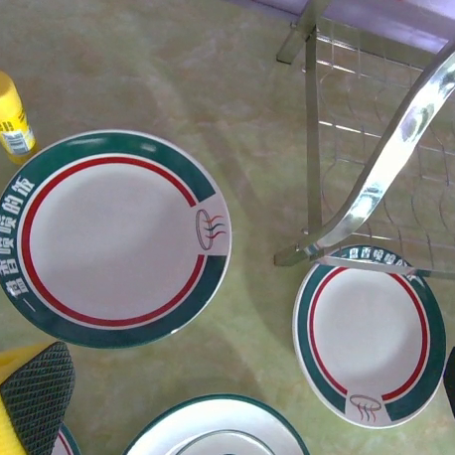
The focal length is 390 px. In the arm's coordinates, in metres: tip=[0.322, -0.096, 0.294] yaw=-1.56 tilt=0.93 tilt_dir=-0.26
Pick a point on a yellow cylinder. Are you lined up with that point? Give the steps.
Yellow cylinder: at (4, 112)
Spot straight below the gripper: (156, 359)
Offset right in the image ≈ -0.133 m
Offset up in the image ≈ 0.164 m
Image right, in the arm's axes = (cos(yaw), sin(yaw)) = (cos(-1.56), sin(-1.56)) = (0.011, -1.000)
Image up, in the arm's axes = (-sin(yaw), cos(yaw)) = (1.000, 0.011)
Move = offset right * image right + offset up * image up = -0.133 * (0.011, -1.000) + 0.164 * (1.000, 0.011) = (0.163, 0.135) m
Goal = tip + move = (0.322, -0.096) + (0.163, 0.135) = (0.485, 0.039) m
Distance to move = sqrt(0.163^2 + 0.135^2) = 0.212 m
Lined up (within 0.02 m)? 0.212 >= 0.02, so no
